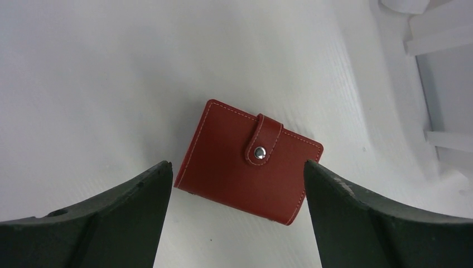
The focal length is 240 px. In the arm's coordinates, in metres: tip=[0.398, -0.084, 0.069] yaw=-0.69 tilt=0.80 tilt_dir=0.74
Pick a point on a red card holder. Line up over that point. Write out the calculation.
Red card holder: at (242, 170)
Going straight down, the gripper lands at: (231, 154)
Gap right in the image ≈ 0.008 m
Gap up in the image ≈ -0.013 m
Image right, in the arm's axes = (cos(yaw), sin(yaw)) = (cos(-0.69), sin(-0.69)) = (0.771, -0.637)
Image up, in the arm's axes = (-sin(yaw), cos(yaw)) = (0.637, 0.771)
Move = gap right × image right + gap up × image up = 0.008 × (0.771, -0.637) + (-0.013) × (0.637, 0.771) = (-0.002, -0.015) m
Target = tip + move = (0.398, -0.084) + (-0.002, -0.015) = (0.396, -0.099) m
Distance to move = √((-0.002)² + (-0.015)²) = 0.015 m
Already lined up (within 0.02 m)? 0.015 < 0.02, so yes
